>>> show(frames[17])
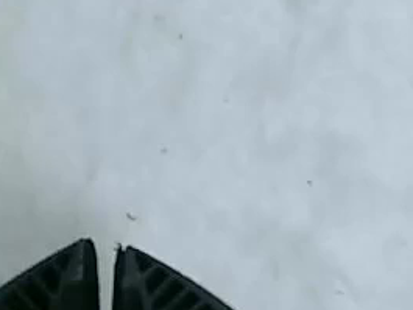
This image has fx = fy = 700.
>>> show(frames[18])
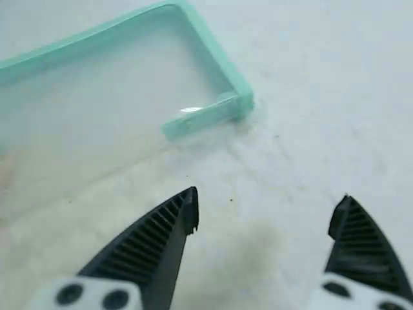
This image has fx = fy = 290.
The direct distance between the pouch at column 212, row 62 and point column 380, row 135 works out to 135 mm.
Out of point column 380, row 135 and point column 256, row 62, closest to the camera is point column 380, row 135.
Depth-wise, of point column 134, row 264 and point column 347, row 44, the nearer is point column 134, row 264.
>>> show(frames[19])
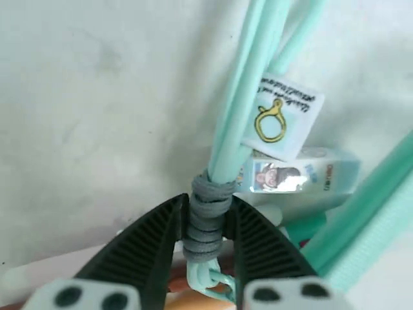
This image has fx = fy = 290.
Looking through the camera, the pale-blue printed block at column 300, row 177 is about 129 mm away.
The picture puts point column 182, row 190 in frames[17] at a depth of 169 mm.
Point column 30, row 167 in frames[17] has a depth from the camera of 164 mm.
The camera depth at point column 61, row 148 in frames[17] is 166 mm.
